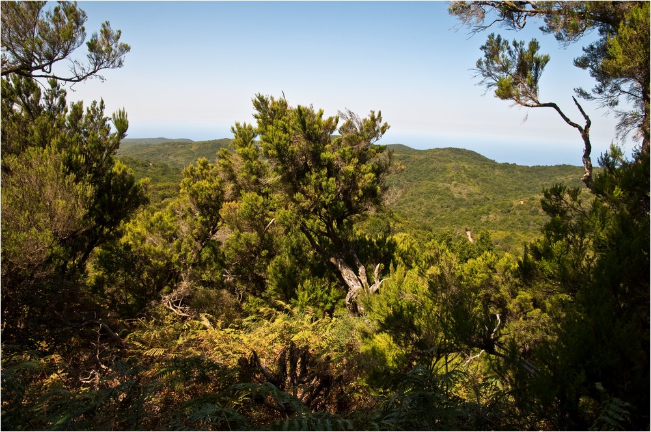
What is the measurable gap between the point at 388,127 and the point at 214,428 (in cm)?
775

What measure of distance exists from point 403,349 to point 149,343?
4452 mm

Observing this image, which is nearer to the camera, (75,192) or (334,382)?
(334,382)

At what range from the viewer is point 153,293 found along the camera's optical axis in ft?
26.9

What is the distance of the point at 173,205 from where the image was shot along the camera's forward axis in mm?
10875

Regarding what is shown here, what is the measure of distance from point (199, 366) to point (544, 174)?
9315 cm

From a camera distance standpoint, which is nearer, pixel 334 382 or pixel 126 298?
pixel 334 382

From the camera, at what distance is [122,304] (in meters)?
7.66

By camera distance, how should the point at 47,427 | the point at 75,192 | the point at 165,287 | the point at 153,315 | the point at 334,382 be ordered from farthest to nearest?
the point at 165,287, the point at 153,315, the point at 75,192, the point at 334,382, the point at 47,427

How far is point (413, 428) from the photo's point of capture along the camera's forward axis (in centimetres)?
242

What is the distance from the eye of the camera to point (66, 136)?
6.15 metres

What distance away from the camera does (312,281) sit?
368 inches

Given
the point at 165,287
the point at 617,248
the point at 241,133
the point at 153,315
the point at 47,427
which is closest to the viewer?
the point at 47,427

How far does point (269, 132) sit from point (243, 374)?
231 inches

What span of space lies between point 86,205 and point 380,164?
686cm

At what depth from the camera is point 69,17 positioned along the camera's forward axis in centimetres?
567

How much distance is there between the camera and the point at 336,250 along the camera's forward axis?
9.66 meters

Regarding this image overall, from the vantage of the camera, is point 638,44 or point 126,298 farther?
point 126,298

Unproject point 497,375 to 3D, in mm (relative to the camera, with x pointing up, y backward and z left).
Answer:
(-1771, -3520, -1908)

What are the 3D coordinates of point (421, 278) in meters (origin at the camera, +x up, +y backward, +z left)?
(-1.41, -7.18, -2.17)

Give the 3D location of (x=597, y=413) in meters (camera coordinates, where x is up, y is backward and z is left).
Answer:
(-1.55, -2.49, -2.13)

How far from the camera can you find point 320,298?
9.12 meters

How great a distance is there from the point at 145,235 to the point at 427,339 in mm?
7883
